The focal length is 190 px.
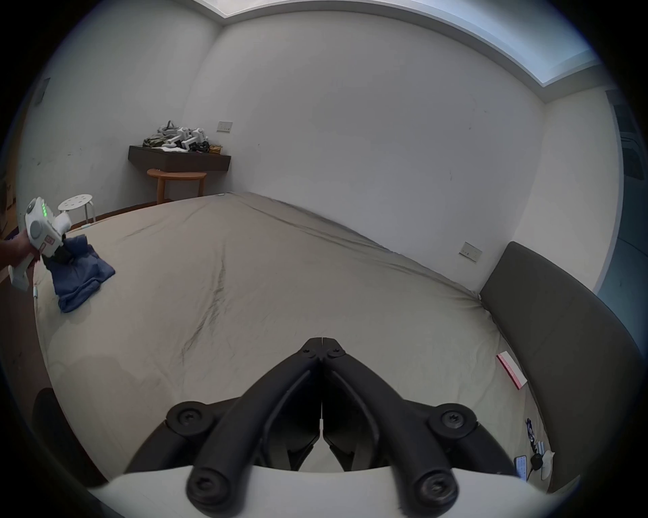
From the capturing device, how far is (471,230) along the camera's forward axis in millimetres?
1061

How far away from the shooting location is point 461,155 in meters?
0.914

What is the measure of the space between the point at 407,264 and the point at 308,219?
688 millimetres

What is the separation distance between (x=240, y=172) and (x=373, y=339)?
1.538 m

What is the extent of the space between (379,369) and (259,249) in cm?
55.8

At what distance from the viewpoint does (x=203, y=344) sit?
300 mm

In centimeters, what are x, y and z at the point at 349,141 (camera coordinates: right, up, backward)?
(16.8, 77.2, -109.5)

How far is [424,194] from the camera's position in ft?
3.565

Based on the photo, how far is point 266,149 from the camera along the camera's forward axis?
4.130 ft

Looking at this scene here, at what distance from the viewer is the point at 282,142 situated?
47.53 inches

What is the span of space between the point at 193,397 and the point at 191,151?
4.998 feet

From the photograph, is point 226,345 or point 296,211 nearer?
point 226,345

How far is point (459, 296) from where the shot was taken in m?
0.996

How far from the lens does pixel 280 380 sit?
0.225 ft

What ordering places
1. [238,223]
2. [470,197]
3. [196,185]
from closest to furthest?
[238,223] < [470,197] < [196,185]

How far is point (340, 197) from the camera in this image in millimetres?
1251

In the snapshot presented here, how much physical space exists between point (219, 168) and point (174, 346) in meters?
1.495

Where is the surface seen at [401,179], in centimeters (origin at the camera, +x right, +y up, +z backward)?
(49.3, 51.0, -109.8)

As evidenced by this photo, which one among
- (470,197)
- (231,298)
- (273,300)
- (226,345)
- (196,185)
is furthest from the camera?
(196,185)

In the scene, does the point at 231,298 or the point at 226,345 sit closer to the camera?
the point at 226,345

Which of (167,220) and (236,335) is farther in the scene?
(167,220)

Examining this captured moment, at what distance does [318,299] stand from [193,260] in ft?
1.314

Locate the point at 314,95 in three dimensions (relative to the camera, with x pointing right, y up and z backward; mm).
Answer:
(-68, 1152, -1020)
